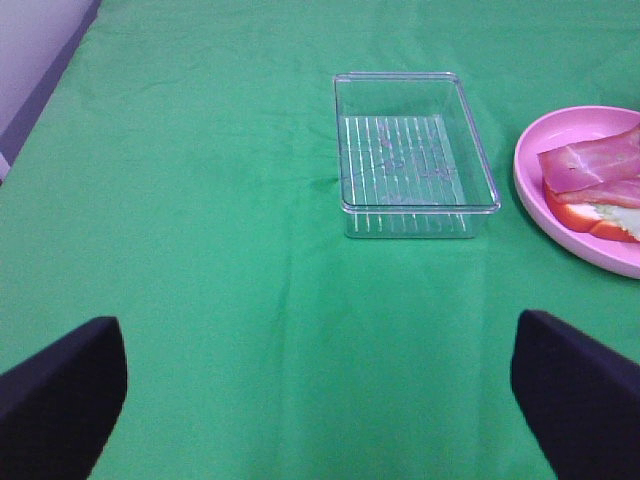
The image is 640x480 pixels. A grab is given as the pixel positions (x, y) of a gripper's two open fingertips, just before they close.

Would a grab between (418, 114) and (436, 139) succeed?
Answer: No

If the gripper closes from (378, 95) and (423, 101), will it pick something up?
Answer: No

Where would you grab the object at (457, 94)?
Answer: [[442, 151], [487, 151]]

